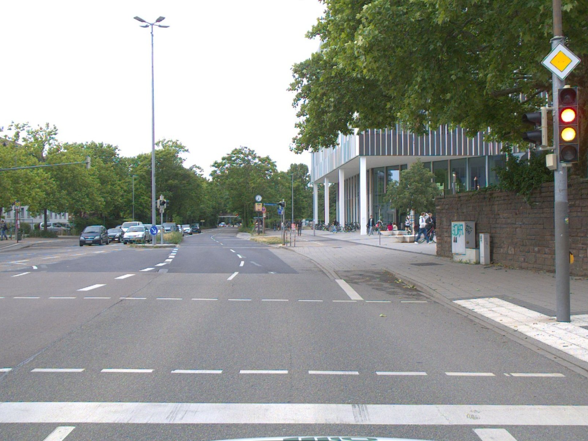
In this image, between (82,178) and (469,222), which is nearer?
(469,222)

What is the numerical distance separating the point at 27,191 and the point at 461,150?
44.3 metres

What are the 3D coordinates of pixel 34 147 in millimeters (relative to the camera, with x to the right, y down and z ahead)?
(-29093, -7751, 66672)

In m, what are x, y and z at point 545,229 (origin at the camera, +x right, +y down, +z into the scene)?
(6.84, 0.23, 16.07)

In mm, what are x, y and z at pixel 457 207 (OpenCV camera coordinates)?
(6089, -446, 22047)

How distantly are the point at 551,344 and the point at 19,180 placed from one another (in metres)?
56.6

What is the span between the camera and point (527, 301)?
36.5 ft

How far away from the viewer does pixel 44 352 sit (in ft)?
22.6

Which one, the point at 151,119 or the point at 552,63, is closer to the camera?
the point at 552,63

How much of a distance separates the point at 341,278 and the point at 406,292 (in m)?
3.61

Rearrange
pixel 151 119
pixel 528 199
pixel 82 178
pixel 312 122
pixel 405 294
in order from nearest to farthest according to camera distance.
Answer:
pixel 405 294 → pixel 528 199 → pixel 312 122 → pixel 151 119 → pixel 82 178

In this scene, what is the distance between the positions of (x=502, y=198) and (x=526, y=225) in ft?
5.21

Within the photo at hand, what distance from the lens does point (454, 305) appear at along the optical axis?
1143cm

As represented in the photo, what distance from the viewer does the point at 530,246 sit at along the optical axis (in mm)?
17016

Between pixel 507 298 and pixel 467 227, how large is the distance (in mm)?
8859

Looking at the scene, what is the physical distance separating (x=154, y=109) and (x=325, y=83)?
24.2 metres

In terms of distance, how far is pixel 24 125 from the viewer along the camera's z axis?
57.2m

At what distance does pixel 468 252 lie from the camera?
20.1 metres

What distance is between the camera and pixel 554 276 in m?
14.6

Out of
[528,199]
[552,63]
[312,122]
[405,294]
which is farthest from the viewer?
[312,122]

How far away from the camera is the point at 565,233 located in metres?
15.2

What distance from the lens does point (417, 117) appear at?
1502 centimetres

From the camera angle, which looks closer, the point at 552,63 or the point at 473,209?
the point at 552,63
